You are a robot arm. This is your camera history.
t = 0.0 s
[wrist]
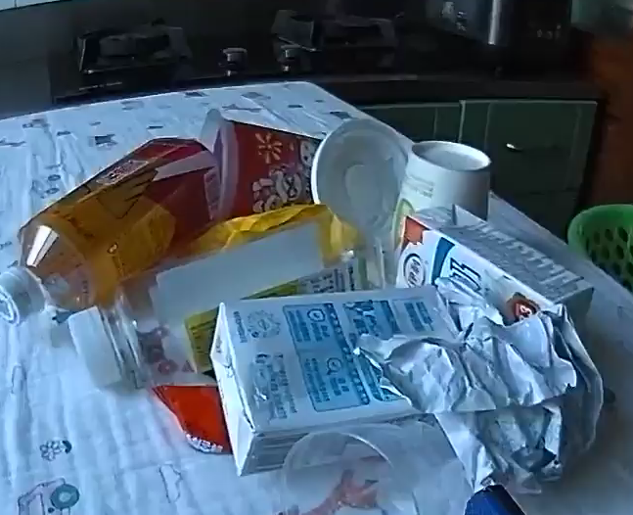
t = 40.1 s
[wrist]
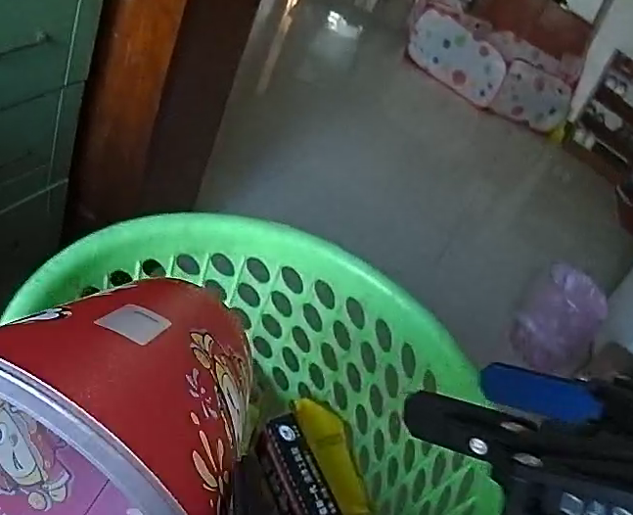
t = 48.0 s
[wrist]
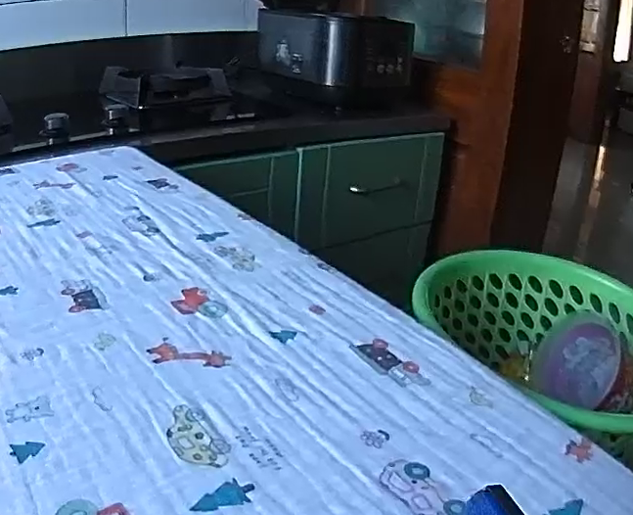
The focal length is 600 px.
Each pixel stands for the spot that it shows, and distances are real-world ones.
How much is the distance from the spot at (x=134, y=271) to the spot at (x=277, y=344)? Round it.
0.15 m

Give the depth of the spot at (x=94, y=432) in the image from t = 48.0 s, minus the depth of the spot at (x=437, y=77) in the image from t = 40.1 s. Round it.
-3.40 m

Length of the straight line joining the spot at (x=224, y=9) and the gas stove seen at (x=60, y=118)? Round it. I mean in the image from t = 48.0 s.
0.69 m

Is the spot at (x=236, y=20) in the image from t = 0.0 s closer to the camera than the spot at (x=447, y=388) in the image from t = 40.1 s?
no

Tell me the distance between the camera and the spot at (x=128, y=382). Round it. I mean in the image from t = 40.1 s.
0.10 m

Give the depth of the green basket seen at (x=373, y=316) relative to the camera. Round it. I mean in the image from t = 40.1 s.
0.39 m

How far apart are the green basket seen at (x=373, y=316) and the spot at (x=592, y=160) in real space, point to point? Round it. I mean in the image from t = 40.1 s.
3.96 m

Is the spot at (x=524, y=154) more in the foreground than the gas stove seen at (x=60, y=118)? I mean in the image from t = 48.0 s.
no

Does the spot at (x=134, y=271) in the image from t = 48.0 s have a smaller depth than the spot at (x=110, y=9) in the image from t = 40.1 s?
yes

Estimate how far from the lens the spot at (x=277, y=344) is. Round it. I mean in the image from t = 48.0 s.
0.39 m

